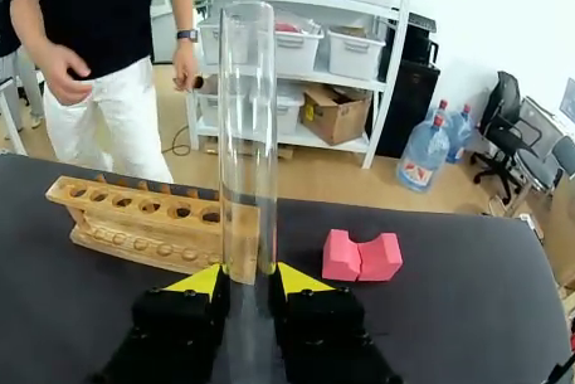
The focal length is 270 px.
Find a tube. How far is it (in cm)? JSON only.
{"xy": [249, 152], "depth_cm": 9.7}
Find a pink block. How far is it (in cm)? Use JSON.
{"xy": [380, 254], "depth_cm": 25.1}
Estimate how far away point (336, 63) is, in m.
1.255
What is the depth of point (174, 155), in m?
1.697
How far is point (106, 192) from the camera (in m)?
0.242
